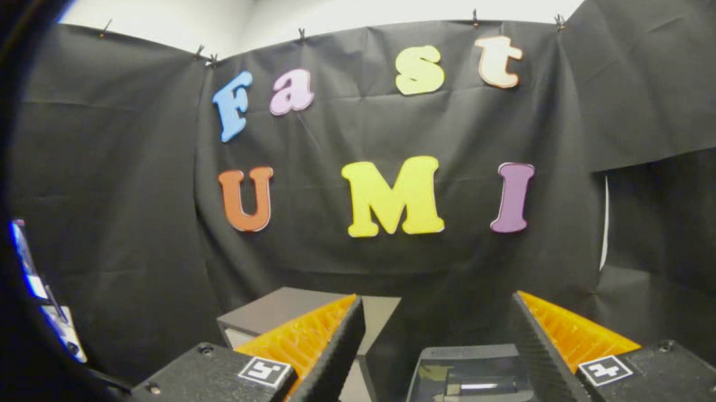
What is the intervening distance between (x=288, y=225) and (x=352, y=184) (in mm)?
318

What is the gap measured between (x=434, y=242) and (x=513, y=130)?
50.3cm

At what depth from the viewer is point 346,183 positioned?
0.970 meters

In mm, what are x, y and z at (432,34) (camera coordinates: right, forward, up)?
(230, 877, 710)

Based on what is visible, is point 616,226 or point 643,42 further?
point 616,226

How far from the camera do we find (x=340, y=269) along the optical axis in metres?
1.019

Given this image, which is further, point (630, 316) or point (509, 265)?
point (509, 265)

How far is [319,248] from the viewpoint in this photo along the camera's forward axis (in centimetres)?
103.6

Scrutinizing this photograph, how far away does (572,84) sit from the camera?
0.747 meters

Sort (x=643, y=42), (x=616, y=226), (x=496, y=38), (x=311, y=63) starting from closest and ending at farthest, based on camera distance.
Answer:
1. (x=643, y=42)
2. (x=616, y=226)
3. (x=496, y=38)
4. (x=311, y=63)

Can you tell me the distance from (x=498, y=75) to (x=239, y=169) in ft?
3.538

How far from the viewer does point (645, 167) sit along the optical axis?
1.701 feet

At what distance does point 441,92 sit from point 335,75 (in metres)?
0.399

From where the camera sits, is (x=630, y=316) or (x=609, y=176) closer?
(x=630, y=316)

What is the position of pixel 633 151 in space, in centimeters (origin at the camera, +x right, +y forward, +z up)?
(73.6, 50.8, 15.2)

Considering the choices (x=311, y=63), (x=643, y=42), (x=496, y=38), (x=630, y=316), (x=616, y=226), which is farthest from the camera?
(x=311, y=63)

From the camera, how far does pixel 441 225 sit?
35.25 inches

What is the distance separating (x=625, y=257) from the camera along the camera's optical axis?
60.4cm

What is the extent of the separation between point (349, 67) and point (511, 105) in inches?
23.66

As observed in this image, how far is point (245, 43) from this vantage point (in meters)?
1.194

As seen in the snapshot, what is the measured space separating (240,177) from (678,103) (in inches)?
57.63

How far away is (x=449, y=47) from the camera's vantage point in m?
0.864

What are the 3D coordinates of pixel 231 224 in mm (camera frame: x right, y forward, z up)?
(-563, 1171, -119)
